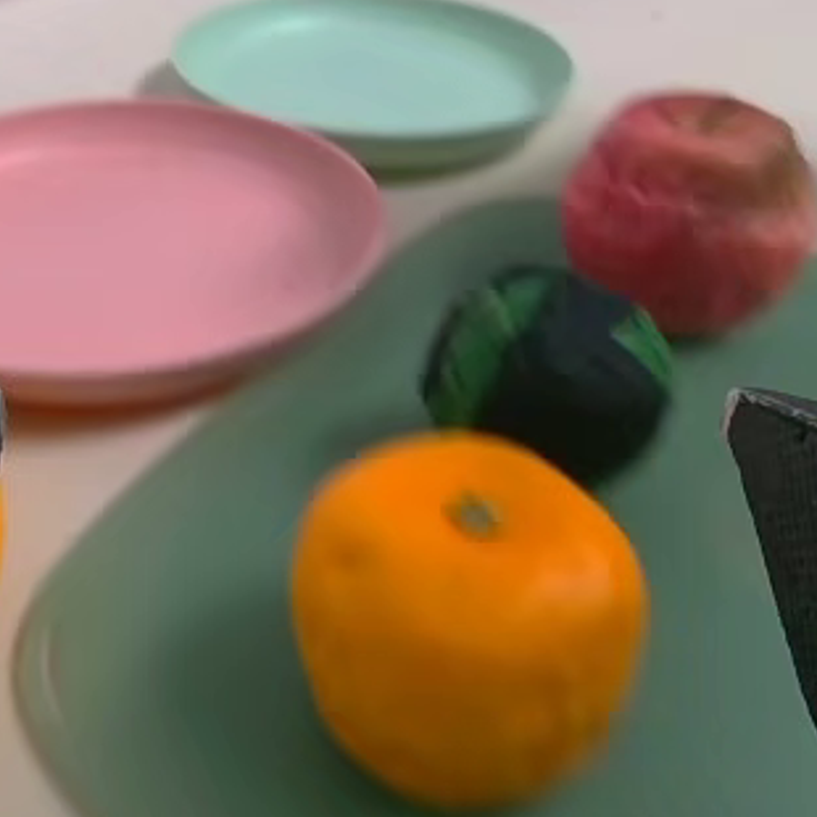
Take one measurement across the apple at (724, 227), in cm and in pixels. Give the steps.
True size ≈ 7.1 cm
Edge pixels: (598, 138), (794, 276)
Apparent size = √((794 − 598)² + (276 − 138)²) = 240 px
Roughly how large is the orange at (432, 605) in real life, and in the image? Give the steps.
True size ≈ 6.5 cm
Edge pixels: (299, 539), (622, 701)
Apparent size = √((622 − 299)² + (701 − 539)²) = 361 px
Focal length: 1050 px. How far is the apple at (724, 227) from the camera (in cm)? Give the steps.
Distance = focal length × true size ÷ apparent size = 1050 × 7.1 ÷ 240 = 31.1 cm
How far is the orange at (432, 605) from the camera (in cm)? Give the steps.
Distance = focal length × true size ÷ apparent size = 1050 × 6.5 ÷ 361 = 18.9 cm
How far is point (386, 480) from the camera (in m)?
0.198
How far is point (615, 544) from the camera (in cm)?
19.3
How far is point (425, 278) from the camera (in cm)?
36.4
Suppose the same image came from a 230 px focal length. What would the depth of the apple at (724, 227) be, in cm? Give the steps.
Distance = focal length × true size ÷ apparent size = 230 × 7.1 ÷ 240 = 6.8 cm
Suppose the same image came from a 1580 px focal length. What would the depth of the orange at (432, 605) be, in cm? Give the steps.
Distance = focal length × true size ÷ apparent size = 1580 × 6.5 ÷ 361 = 28.4 cm
